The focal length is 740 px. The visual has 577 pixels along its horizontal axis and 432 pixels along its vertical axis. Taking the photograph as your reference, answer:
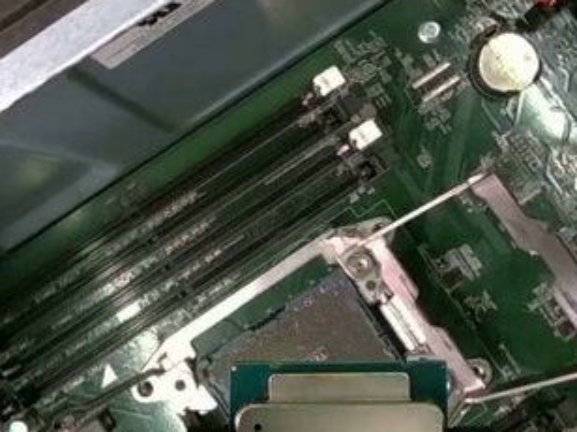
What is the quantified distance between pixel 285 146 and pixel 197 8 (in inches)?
4.19

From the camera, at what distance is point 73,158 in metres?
0.200

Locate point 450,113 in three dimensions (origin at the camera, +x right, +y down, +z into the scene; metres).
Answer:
(0.055, -0.035, 0.249)

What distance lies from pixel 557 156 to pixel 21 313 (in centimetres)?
18.8

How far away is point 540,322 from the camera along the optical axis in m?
0.249

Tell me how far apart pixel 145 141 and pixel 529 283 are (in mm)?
134

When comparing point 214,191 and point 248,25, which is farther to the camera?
point 214,191

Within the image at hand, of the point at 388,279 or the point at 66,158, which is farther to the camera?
the point at 388,279

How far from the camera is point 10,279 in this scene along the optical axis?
254mm

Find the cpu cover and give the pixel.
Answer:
(566, 275)

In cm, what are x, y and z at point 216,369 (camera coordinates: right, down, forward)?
(-2.4, 5.0, 25.1)

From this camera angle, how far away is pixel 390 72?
250mm

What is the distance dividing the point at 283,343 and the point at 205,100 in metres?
0.084

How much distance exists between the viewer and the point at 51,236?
0.253 m

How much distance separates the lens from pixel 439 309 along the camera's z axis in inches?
9.83

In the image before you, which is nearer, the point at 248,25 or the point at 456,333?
the point at 248,25

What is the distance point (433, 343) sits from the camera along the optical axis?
0.240 metres

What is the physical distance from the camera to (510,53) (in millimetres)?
244
